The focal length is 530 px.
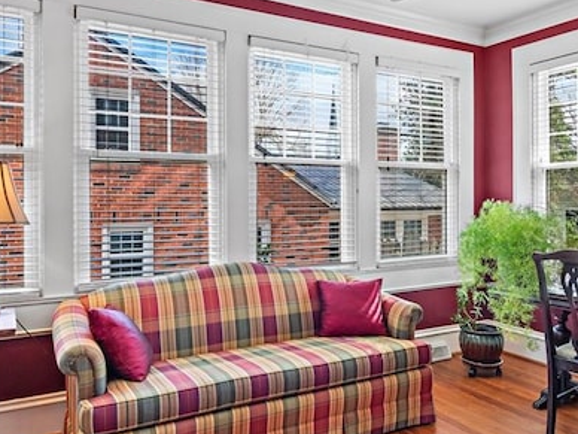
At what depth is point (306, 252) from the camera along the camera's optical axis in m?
3.99

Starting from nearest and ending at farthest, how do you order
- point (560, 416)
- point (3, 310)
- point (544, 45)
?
point (3, 310)
point (560, 416)
point (544, 45)

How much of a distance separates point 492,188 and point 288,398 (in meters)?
3.15

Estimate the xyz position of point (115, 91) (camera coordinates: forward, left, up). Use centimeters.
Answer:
(324, 108, 78)

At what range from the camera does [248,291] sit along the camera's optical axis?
11.0ft

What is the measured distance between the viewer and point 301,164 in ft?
13.0

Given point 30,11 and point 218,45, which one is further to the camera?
point 218,45

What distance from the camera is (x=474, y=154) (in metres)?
4.92

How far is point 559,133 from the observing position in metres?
4.40

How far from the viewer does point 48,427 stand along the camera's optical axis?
3.00 meters

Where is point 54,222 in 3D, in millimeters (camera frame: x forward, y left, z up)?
(3033, 1368, -35)

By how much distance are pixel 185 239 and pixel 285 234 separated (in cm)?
77

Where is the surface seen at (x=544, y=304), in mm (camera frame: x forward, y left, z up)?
(2932, -1391, -479)

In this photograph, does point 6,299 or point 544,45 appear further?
point 544,45

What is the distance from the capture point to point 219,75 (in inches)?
141

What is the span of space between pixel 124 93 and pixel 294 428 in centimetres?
221

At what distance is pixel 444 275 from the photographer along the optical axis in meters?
4.71

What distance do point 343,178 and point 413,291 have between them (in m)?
1.17

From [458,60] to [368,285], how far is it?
246cm

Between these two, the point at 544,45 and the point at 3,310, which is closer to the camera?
the point at 3,310

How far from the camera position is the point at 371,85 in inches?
168

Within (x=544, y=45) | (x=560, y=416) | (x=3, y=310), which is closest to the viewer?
(x=3, y=310)

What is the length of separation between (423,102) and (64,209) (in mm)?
3102
